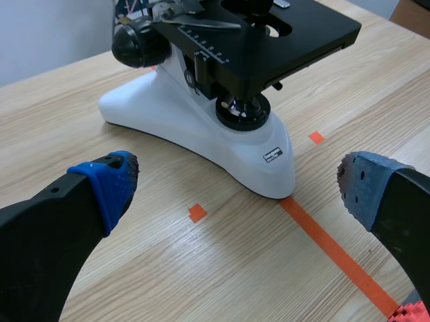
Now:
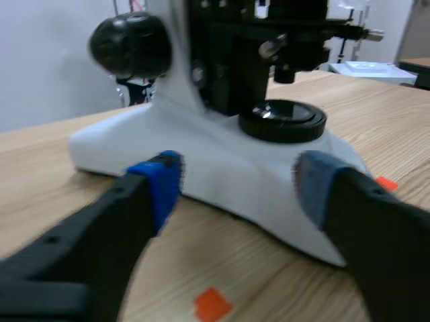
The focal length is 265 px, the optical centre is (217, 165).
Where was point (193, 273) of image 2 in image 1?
[188, 195]
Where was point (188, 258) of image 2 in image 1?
[185, 187]
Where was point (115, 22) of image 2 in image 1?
[128, 31]
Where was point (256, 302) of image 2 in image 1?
[219, 211]
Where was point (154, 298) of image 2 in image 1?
[169, 208]
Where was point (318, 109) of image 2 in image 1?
[267, 103]
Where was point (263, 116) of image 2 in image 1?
[229, 111]
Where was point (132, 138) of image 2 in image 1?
[146, 108]
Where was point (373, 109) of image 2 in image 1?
[343, 54]
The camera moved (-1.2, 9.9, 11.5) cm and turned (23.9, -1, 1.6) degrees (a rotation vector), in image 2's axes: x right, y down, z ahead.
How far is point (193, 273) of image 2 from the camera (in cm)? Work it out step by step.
In image 1: (188, 195)
Lens distortion: small
Corrected for the turn = (188, 195) rotated by (-23.9, 1, -1.6) degrees = (191, 321)
Disparity in y = 321 - 273 = 48 px
Pixels from centre = 321 - 165 = 156 px
Depth = (focal length · move down - pixels from centre · move ahead) / disparity = (265 · 9.9 - 156 · 11.5) / 48 = (2623.5 - 1794) / 48 = 829.5 / 48 = 17.3 cm
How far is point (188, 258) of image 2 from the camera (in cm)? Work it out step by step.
In image 1: (185, 187)
Lens distortion: small
Corrected for the turn = (185, 187) rotated by (-23.9, 1, -1.6) degrees = (188, 311)
Disparity in y = 311 - 258 = 53 px
Pixels from centre = 311 - 165 = 146 px
Depth = (focal length · move down - pixels from centre · move ahead) / disparity = (265 · 9.9 - 146 · 11.5) / 53 = (2623.5 - 1679) / 53 = 944.5 / 53 = 17.8 cm
